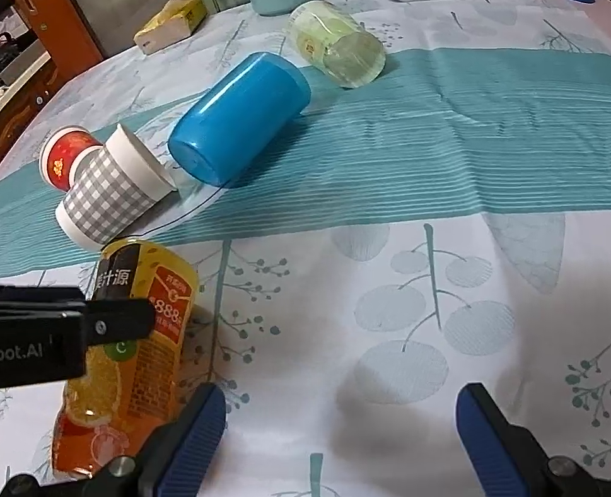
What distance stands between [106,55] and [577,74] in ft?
2.966

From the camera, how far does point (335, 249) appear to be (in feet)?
0.733

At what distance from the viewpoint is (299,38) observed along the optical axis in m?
0.326

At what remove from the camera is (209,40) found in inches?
20.89

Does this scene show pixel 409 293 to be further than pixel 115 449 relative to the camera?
Yes

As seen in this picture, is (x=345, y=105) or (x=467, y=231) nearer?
(x=467, y=231)

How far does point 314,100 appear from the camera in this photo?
1.074 feet

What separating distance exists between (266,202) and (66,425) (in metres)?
0.184

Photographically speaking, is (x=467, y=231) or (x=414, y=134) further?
(x=414, y=134)

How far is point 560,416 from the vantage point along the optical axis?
0.436 ft

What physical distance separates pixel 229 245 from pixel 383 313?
0.367 feet

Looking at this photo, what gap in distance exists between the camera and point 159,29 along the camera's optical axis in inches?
22.14

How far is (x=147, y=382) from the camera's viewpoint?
15.4 cm

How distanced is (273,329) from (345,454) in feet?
0.254

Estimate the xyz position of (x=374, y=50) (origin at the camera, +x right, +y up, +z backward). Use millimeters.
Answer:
(55, 173, -300)

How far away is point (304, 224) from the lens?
0.242 metres

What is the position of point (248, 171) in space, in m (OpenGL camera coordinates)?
(-0.044, 0.060, -0.292)

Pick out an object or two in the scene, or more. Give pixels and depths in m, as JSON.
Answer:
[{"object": "yellow box", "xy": [173, 25], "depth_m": 0.561}]
